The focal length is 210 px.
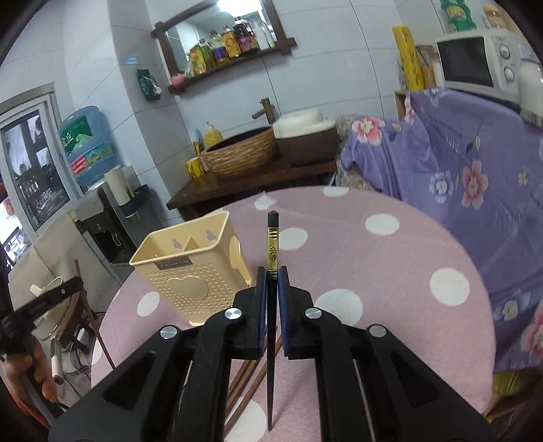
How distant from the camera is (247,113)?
1.086 m

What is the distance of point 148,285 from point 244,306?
46.7 cm

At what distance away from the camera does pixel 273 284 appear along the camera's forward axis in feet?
0.371

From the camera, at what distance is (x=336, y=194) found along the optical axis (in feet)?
1.685

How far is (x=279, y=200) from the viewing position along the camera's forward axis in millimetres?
585

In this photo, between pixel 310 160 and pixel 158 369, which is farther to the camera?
pixel 310 160

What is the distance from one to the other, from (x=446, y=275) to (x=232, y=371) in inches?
13.37

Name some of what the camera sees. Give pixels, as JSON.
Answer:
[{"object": "black chopstick", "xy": [272, 245]}]

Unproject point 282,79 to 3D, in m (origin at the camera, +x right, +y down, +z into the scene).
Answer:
(0.061, -0.765, 0.955)

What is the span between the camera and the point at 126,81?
0.656 metres

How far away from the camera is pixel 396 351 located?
49 mm

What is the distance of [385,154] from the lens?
2.066ft

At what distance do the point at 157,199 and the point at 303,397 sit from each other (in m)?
1.099

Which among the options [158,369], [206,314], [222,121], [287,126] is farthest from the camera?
[222,121]

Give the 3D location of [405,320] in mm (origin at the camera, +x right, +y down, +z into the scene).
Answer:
(174, 130, 207)

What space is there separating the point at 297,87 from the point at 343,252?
1000 mm

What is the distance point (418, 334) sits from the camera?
0.601 feet

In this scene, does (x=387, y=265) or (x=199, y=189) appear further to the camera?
(x=199, y=189)
